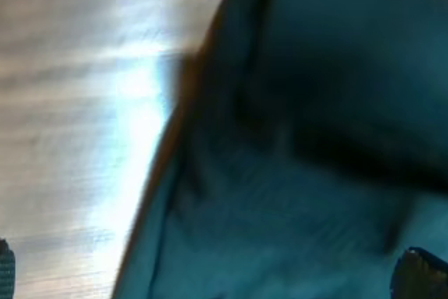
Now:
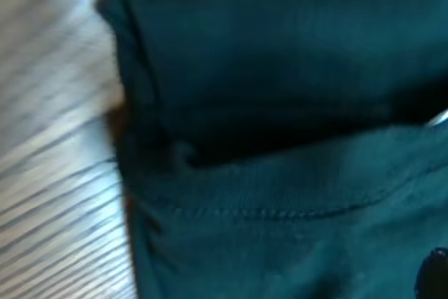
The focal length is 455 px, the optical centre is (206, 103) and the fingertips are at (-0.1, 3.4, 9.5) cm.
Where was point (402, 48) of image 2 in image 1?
out of view
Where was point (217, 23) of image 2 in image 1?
[353, 15]
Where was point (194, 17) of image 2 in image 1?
[333, 0]
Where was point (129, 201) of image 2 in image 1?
[168, 149]
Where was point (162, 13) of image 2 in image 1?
out of view
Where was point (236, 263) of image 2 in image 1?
[252, 255]
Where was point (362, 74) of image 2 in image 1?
out of view
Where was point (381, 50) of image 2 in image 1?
out of view
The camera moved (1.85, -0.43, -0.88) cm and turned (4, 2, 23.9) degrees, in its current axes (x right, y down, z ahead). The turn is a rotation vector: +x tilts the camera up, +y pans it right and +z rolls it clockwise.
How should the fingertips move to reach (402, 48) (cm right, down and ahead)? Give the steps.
In image 1: out of view, so can't triangulate
Depth ≈ 15.7 cm
Right of the camera = (x - centre x) × depth / focal length = (402 - 206) × 15.7 / 455 = 6.8 cm
Down from the camera = (y - centre y) × depth / focal length = (48 - 103) × 15.7 / 455 = -1.9 cm
Offset = (right, down, depth) - fingertips = (6.8, -1.9, 15.7) - (-0.1, 3.4, 9.5) = (6.9, -5.3, 6.2) cm
Between the fingers? no
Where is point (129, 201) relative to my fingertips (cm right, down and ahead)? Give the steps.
In image 1: (168, 149)
Lens distortion: small
With the camera's turn undone = (168, 149) rotated by (-4, -2, -23.9) degrees = (181, 196)
Shift in x = 181 - 129 = 52 px
Pixels from centre = 181 - 206 = -25 px
Depth = (focal length × move right - pixels from centre × move ahead) / shift = (455 × 1.85 - (-25) × (-0.88)) / 52 = (841.75 - 22) / 52 = 819.75 / 52 = 15.8 cm
Right of the camera = (x - centre x) × depth / focal length = (129 - 206) × 15.8 / 455 = -2.7 cm
Down from the camera = (y - centre y) × depth / focal length = (201 - 103) × 15.8 / 455 = 3.4 cm
Offset = (right, down, depth) - fingertips = (-2.7, 3.4, 15.8) - (-0.1, 3.4, 9.5) = (-2.6, 0.0, 6.3) cm
Between the fingers? no
